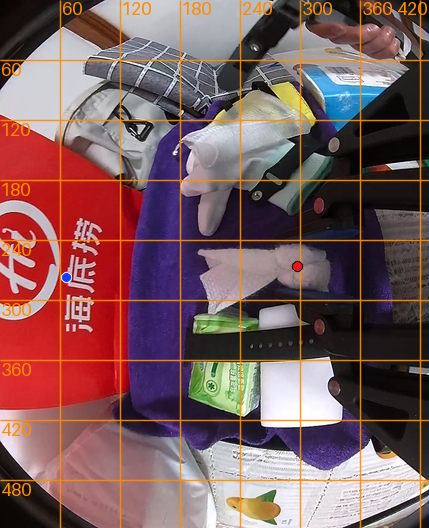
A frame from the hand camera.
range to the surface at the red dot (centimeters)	10.8
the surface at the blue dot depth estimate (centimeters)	12.3
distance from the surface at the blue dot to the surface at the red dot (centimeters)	16.8
